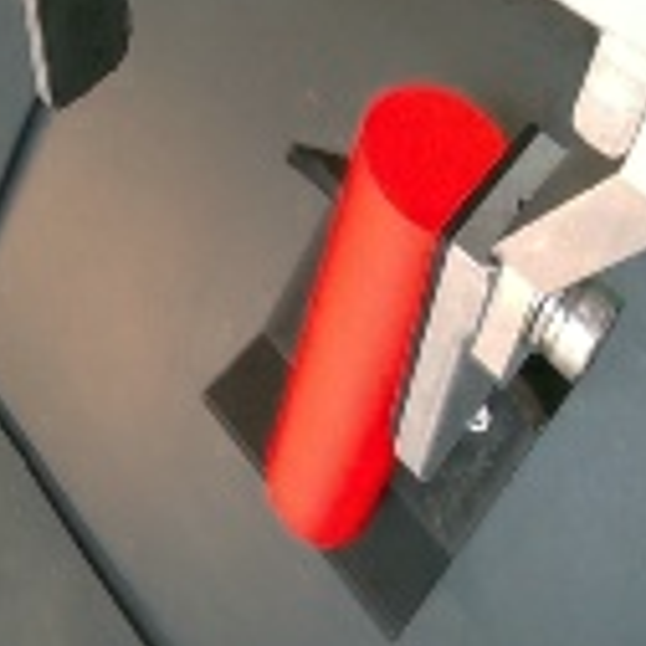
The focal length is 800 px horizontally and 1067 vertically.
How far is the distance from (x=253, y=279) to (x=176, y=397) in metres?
0.07

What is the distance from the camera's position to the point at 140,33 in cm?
41.9

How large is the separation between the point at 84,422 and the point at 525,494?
240mm

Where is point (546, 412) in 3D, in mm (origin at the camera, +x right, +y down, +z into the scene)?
(75, 23, 285)

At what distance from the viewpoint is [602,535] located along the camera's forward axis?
349mm

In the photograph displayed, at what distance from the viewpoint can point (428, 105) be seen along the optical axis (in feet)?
0.86

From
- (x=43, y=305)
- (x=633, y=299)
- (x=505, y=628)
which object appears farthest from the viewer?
(x=43, y=305)

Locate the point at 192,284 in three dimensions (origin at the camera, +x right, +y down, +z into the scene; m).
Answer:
(-0.069, -0.015, 0.416)

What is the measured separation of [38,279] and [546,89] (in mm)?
283

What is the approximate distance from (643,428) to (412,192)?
0.15 meters

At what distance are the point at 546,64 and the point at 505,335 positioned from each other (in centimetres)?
24.8

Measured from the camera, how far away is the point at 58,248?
1.466ft

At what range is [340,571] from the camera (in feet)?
1.16

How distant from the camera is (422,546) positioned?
0.36 m

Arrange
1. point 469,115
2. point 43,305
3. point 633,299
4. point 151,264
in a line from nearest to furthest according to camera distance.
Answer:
point 469,115 < point 633,299 < point 151,264 < point 43,305

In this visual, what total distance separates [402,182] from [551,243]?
0.433 feet

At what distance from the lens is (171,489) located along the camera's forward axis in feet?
1.40

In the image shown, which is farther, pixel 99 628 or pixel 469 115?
pixel 99 628

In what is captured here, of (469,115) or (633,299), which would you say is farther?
(633,299)

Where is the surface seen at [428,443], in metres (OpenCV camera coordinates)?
(0.018, 0.016, 0.142)

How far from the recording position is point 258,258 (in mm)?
400

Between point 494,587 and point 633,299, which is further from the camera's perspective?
point 494,587

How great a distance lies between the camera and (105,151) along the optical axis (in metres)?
0.43
